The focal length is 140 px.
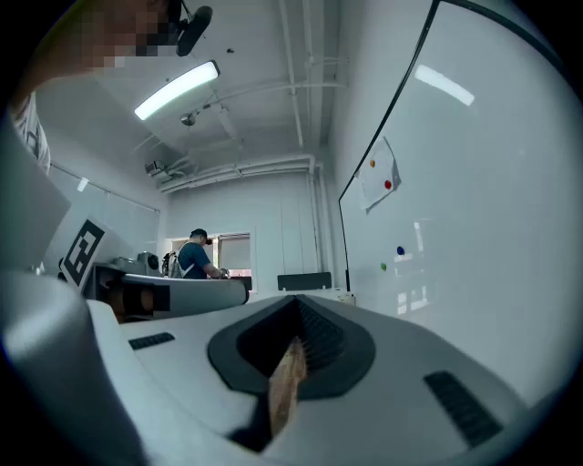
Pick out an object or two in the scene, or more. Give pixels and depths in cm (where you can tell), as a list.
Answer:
- blue magnet (400, 250): 38.3 cm
- person (193, 254)

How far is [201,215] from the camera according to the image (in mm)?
2373

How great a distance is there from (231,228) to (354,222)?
6.762 feet

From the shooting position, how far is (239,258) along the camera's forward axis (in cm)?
225.0

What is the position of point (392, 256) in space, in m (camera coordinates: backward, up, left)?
(-0.440, -0.090, -0.358)

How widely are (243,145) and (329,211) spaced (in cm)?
209.8

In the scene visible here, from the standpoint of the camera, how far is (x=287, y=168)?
7.145ft

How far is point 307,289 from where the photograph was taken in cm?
191.0

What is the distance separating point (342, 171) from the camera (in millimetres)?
1736

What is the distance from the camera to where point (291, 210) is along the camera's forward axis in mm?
2214

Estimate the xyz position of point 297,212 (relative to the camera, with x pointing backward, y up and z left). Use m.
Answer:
(-2.199, 0.311, -0.049)

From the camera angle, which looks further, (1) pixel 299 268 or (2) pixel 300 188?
(2) pixel 300 188

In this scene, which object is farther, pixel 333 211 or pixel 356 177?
pixel 333 211

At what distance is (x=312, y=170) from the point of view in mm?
2128

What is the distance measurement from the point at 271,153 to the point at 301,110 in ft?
3.02

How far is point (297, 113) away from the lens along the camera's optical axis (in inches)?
63.80

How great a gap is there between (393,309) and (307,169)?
7.514ft

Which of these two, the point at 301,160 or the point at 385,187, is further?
the point at 301,160
